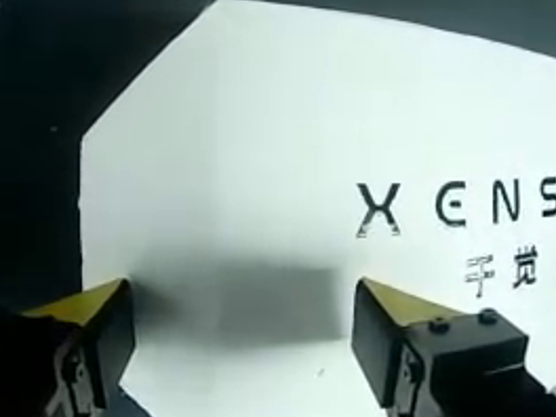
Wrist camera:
Q1. Give me the depth of the surface at <112, 203>. Give it in centimetres. Number only.
A1. 12.1

Q2. At what distance from the camera does the surface at <544, 243> appear? Give it in centimetres. Number only.
A2. 15.7

Q3. Is the box near <390, 137> nearer the camera than the surface at <531, 5>, or is it the reverse?
A3. box near <390, 137>

Q4. How far off is the surface at <13, 41> from whoever took this picture? Give it in centimetres. Number only.
A4. 12.5

Q5. Depth to the surface at <180, 245>, please. Give it in centimetres. Number only.
A5. 11.7

Q6. Give me the range from the camera to the surface at <135, 293>. Give it in centimetres. Number only.
A6. 12.2

Q7. Judging from the image, how far is the surface at <531, 5> from the box near <390, 137>? Give it in centimetres. Number only.
A7. 14.7

